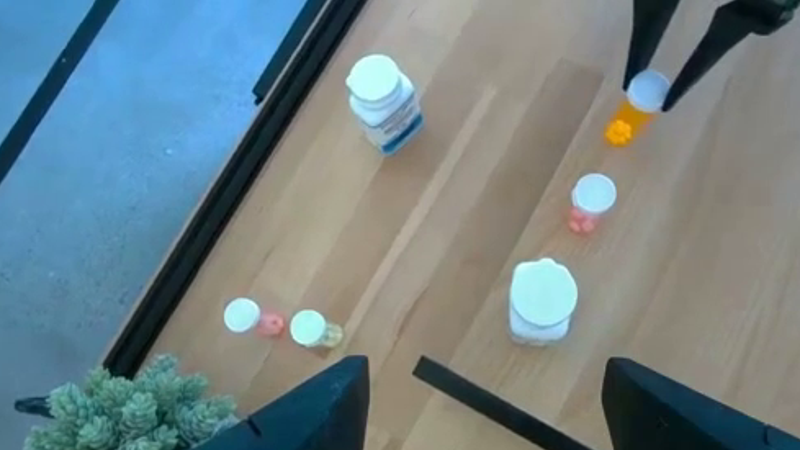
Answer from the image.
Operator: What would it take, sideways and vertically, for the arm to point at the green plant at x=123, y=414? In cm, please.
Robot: Left: 21.1 cm, then down: 12.9 cm.
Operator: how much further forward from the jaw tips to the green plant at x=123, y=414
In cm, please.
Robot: 19.1 cm.
